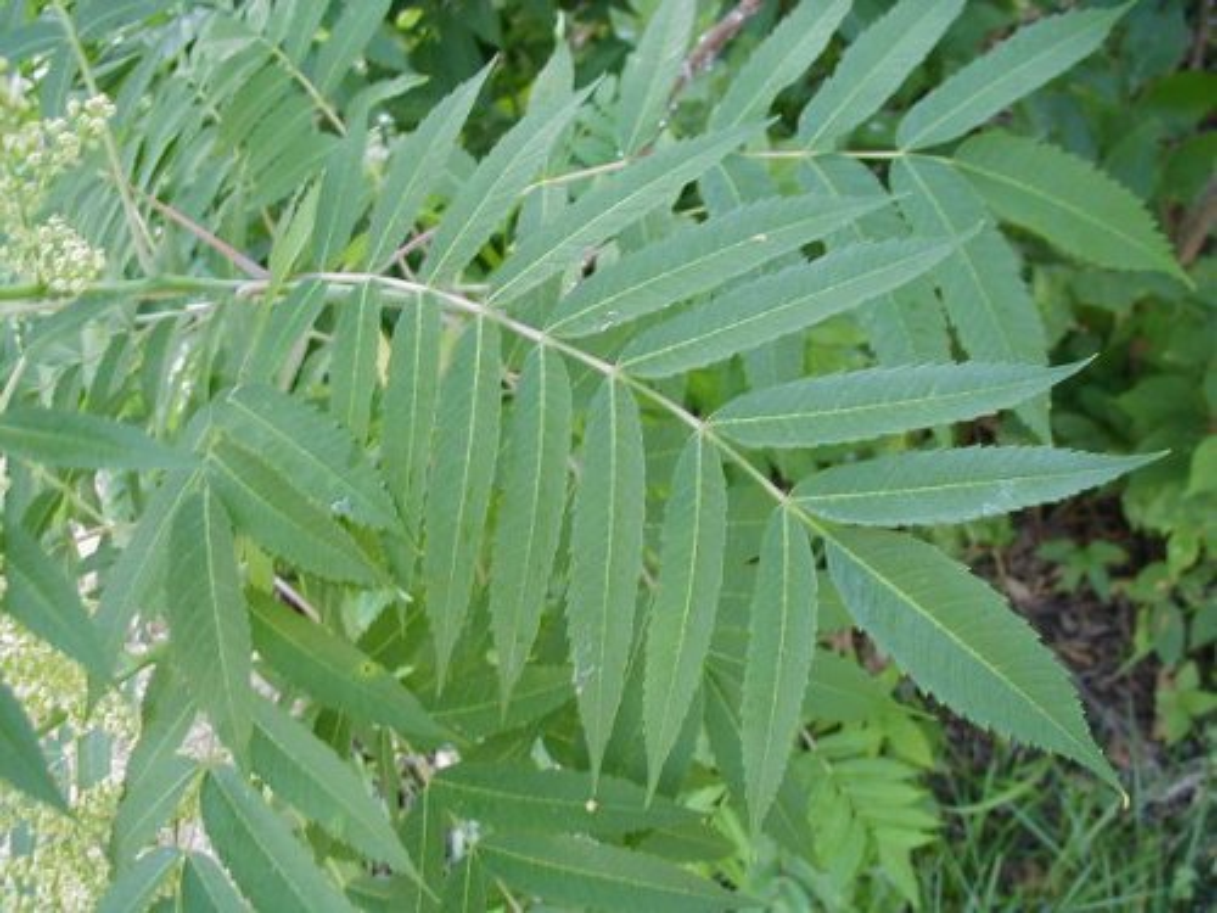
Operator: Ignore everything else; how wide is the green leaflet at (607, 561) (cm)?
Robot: 1.7
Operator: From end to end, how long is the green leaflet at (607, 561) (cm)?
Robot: 10.0
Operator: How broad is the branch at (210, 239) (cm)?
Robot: 0.3
